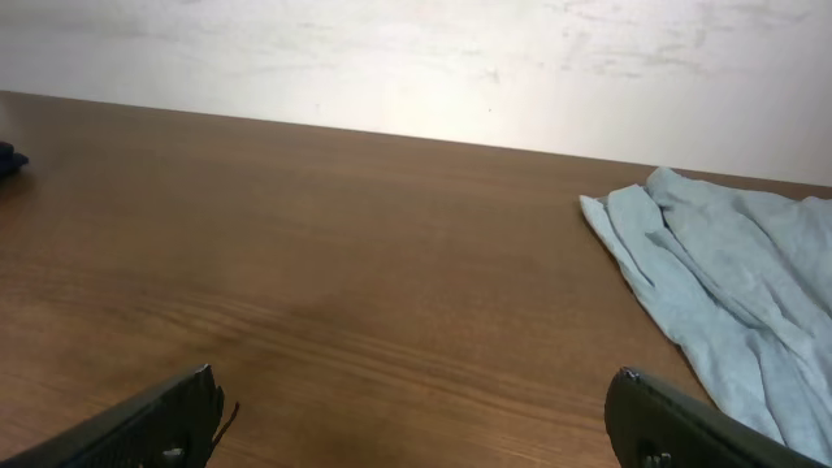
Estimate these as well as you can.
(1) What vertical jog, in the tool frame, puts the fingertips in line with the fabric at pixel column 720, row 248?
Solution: 4.0 in down
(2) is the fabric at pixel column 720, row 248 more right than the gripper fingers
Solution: Yes
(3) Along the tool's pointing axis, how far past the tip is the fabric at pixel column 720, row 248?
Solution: ~10.7 in
